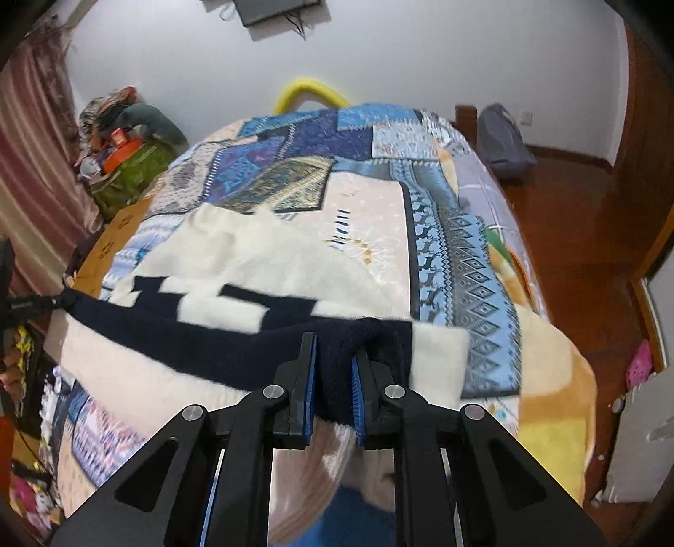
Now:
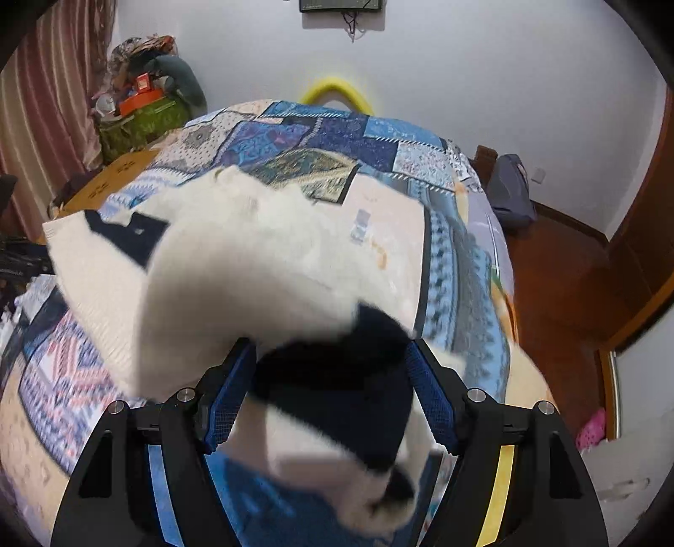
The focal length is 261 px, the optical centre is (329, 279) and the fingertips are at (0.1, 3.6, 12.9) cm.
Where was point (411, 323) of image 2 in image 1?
[406, 310]
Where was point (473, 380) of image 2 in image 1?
[482, 356]
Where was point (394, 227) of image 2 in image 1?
[375, 217]
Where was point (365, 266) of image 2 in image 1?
[350, 267]
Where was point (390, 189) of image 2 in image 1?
[368, 179]
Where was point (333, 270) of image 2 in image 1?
[317, 281]
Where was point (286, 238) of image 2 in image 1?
[267, 263]
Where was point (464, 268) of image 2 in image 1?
[452, 241]
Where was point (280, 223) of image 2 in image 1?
[259, 250]
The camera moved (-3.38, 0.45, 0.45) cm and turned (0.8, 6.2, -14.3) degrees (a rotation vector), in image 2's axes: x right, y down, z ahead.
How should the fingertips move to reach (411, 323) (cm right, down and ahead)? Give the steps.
Match in image 1: (406, 310)
Lens distortion: small
Without the rotation = (406, 310) rotated by (-0.8, -6.2, 14.3) degrees = (366, 327)
Disparity in x = 366 - 411 = -45 px
Pixels from centre = 366 - 329 = 37 px
Depth = (focal length * move right - pixels from centre * move ahead) / disparity = (261 * (-3.38) - 37 * 0.45) / (-45) = (-882.18 - 16.65) / (-45) = -898.83 / (-45) = 20.0 cm
Right of the camera ≈ 6.6 cm
Down from the camera ≈ 3.5 cm
From the fingertips = (right, down, depth) - fingertips = (6.6, 3.5, 20.0) - (0.1, 3.6, 12.9) = (6.5, -0.1, 7.1) cm
Would closing now pinch that exact spot? no
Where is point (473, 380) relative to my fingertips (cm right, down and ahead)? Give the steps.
Match in image 1: (482, 356)
Lens distortion: too large to triangulate
Estimated depth ≈ 16.9 cm
Right of the camera ≈ 11.3 cm
Down from the camera ≈ 7.8 cm
From the fingertips = (right, down, depth) - fingertips = (11.3, 7.8, 16.9) - (0.1, 3.6, 12.9) = (11.2, 4.2, 4.0) cm
Would closing now pinch that exact spot? no
